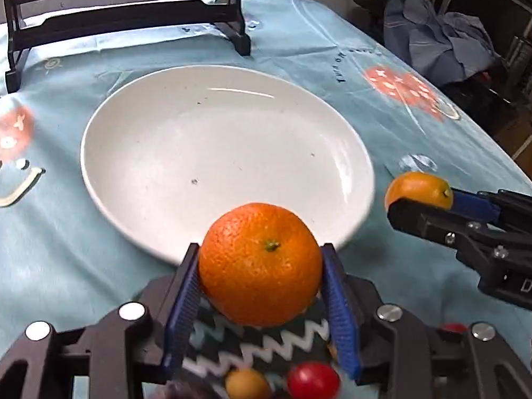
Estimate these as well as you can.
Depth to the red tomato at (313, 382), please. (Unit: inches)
6.2 inches.
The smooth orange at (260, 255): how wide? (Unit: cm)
4.1 centimetres.
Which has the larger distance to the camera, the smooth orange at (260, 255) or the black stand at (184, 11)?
The black stand.
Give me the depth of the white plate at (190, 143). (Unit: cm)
30.4 centimetres.
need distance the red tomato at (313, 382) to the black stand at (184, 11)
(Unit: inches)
19.3 inches.
